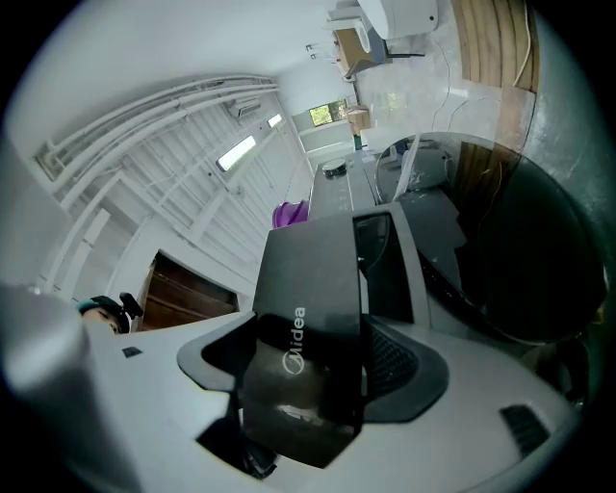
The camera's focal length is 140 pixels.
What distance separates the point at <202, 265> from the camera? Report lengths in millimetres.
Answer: The point at <202, 265> sits about 1427 mm away.
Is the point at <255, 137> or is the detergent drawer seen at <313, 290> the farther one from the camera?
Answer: The point at <255, 137> is farther.
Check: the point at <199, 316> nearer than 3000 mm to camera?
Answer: yep
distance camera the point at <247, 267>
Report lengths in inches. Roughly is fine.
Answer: That's 96 in.
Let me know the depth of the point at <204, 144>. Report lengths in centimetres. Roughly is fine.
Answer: It's 166 cm away.
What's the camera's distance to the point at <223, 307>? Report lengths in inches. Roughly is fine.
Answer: It's roughly 64 in from the lens.
